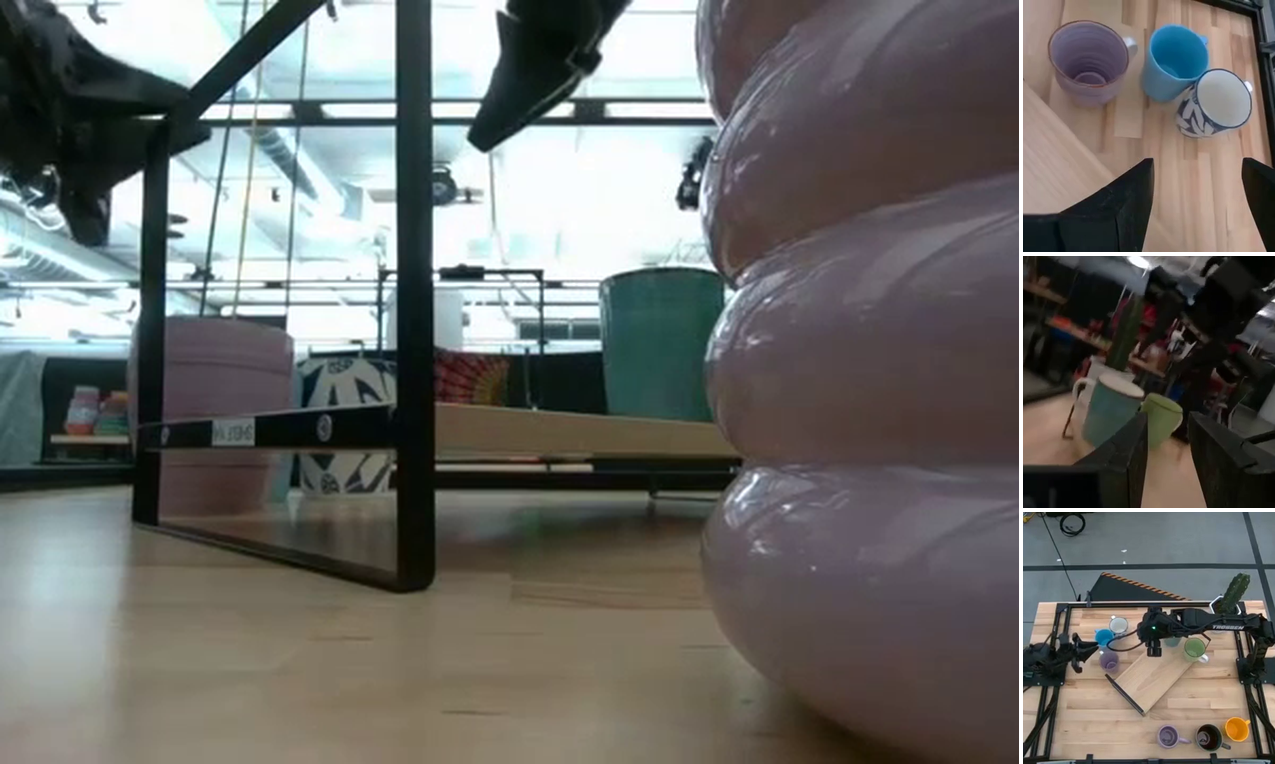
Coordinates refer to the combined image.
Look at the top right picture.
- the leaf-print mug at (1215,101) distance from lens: 287 mm
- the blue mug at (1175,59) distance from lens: 371 mm
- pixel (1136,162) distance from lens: 351 mm
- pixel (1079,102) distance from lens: 312 mm
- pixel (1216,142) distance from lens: 394 mm
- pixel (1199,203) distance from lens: 356 mm
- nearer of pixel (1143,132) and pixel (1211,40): pixel (1143,132)
